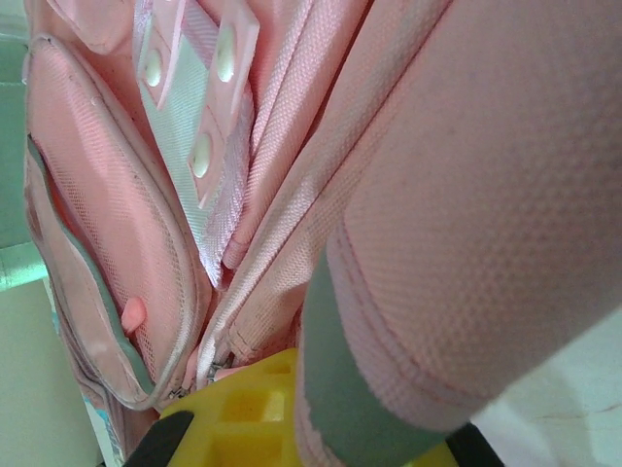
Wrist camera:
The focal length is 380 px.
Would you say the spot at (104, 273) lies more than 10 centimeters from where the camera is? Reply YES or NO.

YES

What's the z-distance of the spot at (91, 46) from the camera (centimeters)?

21.1 centimeters

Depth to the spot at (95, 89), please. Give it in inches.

8.1 inches

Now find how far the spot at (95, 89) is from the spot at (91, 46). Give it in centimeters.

2.8 centimeters

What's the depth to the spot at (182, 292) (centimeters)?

17.1 centimeters

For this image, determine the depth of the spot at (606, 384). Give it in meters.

0.133 meters

